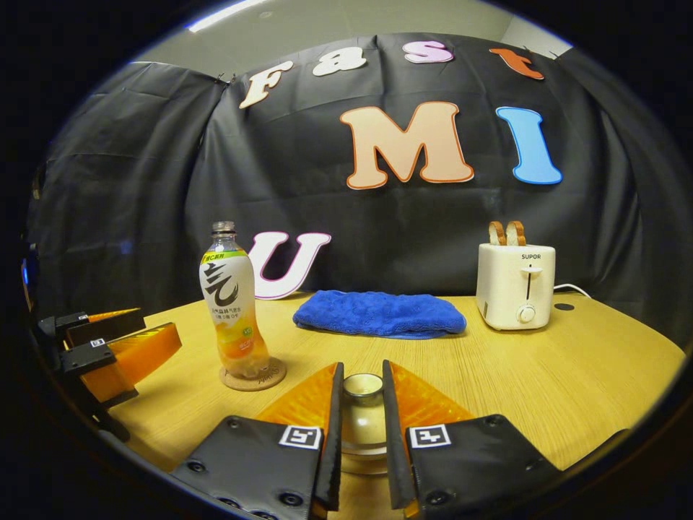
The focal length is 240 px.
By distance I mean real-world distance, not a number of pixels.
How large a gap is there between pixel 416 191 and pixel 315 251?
0.384 metres

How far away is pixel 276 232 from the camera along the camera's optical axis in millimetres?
826

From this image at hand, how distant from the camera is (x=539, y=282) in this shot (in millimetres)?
284

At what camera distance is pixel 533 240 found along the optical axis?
490mm

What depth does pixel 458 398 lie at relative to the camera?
0.185 m

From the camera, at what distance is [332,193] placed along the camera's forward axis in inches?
28.44

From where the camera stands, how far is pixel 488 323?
1.159 ft

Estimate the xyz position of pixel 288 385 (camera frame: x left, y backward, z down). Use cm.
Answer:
(7.5, -23.7, 17.3)

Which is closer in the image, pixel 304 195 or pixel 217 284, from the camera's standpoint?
pixel 217 284

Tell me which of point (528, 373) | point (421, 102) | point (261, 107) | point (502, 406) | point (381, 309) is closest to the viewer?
point (502, 406)

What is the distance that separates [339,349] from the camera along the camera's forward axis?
1.130 feet

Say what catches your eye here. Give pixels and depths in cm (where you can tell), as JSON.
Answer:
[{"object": "teacup lid", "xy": [362, 386], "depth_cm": 11.4}, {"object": "coaster", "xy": [261, 383], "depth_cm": 22.9}, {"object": "wooden table", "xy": [551, 383]}, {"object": "folded blue towel", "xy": [380, 312], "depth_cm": 43.4}, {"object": "white toaster", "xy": [515, 285], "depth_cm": 30.8}, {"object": "bottle", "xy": [232, 303], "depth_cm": 22.5}]

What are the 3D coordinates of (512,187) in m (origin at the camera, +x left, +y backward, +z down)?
(-0.469, -0.501, -0.244)

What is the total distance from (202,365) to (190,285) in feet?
2.713

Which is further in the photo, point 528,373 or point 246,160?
point 246,160

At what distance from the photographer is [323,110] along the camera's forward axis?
0.684 metres

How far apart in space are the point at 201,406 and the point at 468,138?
2.897 feet

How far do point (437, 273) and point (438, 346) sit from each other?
35.9 centimetres
